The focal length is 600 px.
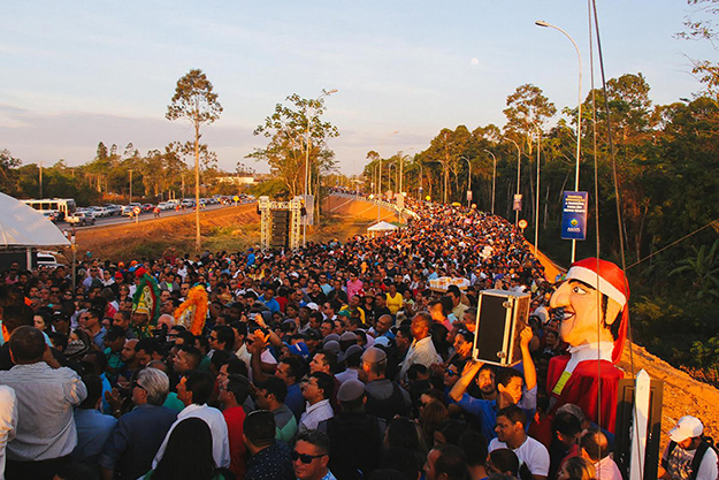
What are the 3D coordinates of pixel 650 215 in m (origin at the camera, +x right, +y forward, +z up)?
(14.43, 29.81, 1.20)

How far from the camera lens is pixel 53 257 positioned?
73.6 feet

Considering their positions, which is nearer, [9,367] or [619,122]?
[9,367]

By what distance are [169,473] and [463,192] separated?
3062 inches

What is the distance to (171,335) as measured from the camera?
6539 millimetres

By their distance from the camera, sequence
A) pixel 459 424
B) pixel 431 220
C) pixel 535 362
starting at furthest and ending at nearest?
1. pixel 431 220
2. pixel 535 362
3. pixel 459 424

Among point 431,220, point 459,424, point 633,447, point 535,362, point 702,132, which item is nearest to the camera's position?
point 633,447

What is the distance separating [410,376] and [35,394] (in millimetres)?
3107

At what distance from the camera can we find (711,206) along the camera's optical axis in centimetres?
2416

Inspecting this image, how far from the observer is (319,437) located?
351cm

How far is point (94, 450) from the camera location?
401cm

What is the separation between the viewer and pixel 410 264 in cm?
1809

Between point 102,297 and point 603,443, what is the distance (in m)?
8.10

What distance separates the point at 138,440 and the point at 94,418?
1.24 ft

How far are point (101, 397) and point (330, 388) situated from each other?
1770 millimetres

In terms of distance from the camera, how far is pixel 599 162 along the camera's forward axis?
38.8 m

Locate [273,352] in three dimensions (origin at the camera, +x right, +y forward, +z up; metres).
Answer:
(-0.90, 6.29, -1.18)

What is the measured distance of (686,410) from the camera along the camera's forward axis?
8492mm

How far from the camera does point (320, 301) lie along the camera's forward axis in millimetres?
11031

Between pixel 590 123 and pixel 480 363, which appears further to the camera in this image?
pixel 590 123

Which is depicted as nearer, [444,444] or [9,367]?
[444,444]

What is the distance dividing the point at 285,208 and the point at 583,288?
24514 millimetres

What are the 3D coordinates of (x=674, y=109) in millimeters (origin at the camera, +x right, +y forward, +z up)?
(25508, 48656, 10520)
